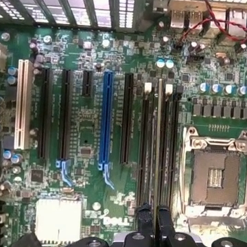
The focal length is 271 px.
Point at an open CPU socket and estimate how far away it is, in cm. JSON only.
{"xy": [217, 174], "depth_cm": 28.0}
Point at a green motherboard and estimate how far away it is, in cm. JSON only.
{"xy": [84, 164], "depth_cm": 27.5}
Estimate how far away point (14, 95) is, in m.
0.266
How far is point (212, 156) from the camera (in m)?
0.278
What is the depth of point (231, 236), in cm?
28.2
